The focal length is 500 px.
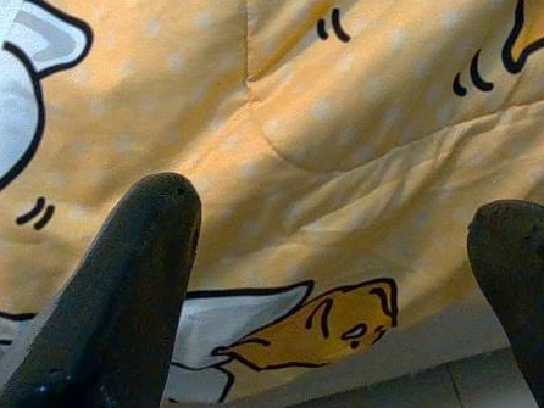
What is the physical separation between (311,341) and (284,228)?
5.35 inches

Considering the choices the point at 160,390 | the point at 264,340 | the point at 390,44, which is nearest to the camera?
the point at 160,390

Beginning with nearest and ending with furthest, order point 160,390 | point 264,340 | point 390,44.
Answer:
point 160,390
point 390,44
point 264,340

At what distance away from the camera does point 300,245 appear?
11.40 inches

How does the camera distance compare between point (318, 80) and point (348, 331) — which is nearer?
point (318, 80)

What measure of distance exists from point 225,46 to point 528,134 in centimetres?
18.7

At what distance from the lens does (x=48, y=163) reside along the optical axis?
296 mm

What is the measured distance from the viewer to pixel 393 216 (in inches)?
11.65

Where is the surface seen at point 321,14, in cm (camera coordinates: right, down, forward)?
(2.7, -10.5, 26.6)

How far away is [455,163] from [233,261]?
0.480ft

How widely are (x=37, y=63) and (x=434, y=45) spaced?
0.228 meters

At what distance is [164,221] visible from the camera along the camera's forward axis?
0.085 meters

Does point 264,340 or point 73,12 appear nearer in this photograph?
point 73,12

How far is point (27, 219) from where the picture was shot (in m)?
0.301

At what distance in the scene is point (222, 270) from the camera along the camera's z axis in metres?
0.307

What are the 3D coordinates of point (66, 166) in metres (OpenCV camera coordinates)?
(-0.120, -0.022, 0.293)

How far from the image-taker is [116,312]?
0.065 meters

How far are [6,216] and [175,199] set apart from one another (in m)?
0.253

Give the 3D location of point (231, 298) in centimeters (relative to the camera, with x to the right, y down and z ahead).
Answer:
(-2.6, 6.0, 31.9)

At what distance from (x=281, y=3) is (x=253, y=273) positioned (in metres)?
0.159

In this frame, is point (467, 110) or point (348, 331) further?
point (348, 331)

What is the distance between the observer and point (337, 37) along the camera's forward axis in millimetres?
263

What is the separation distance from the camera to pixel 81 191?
0.967 feet
